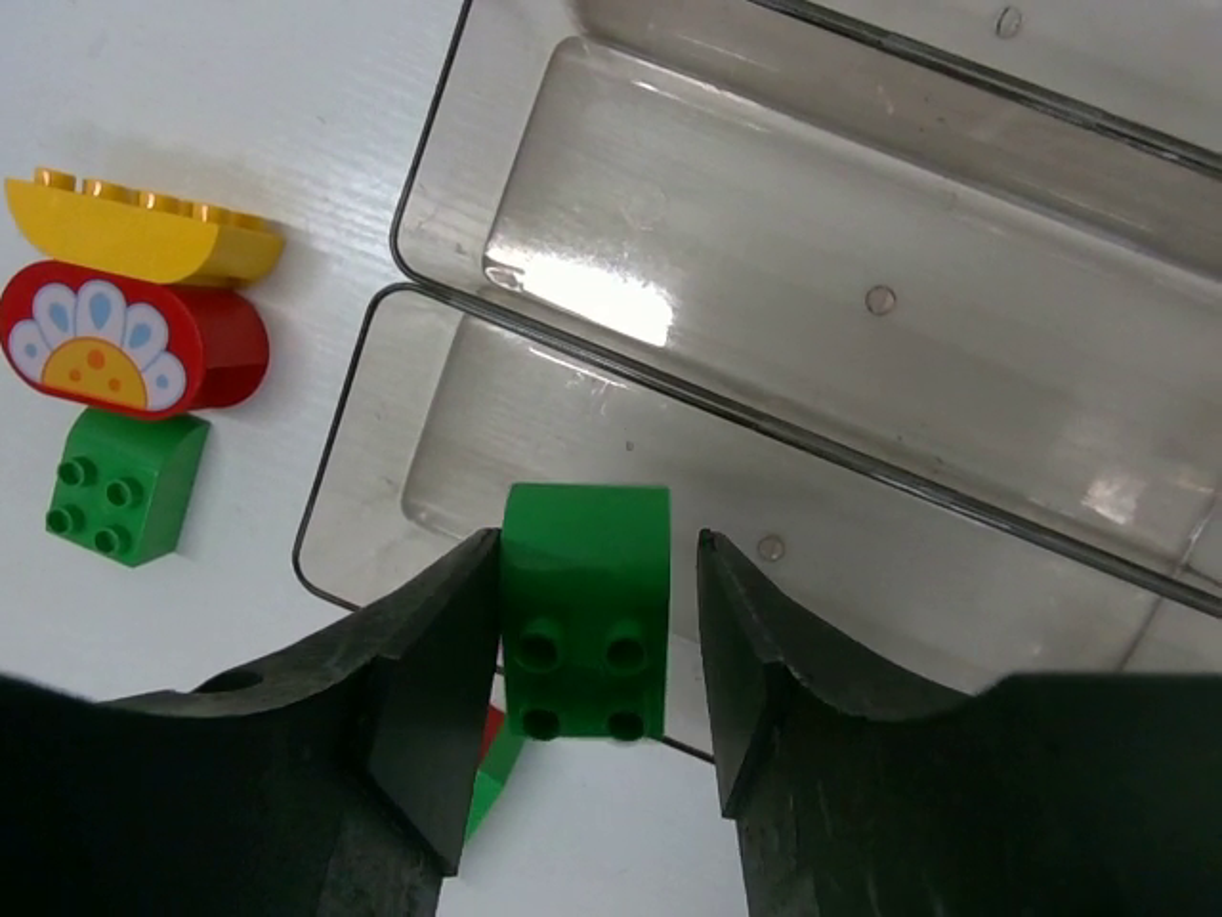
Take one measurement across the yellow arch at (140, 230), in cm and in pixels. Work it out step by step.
Actual size ≈ 2.3 cm
Edge pixels: (131, 276), (149, 192)
Size in pixels = √((149 − 131)² + (276 − 192)²) = 86 px
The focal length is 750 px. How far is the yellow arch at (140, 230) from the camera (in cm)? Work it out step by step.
Depth = focal length × actual size / size in pixels = 750 × 2.3 / 86 = 20.1 cm
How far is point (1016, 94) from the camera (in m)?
0.196
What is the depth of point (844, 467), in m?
0.218
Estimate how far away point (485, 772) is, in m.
0.215
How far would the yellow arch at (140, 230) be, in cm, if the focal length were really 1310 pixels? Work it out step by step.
Depth = focal length × actual size / size in pixels = 1310 × 2.3 / 86 = 35.0 cm
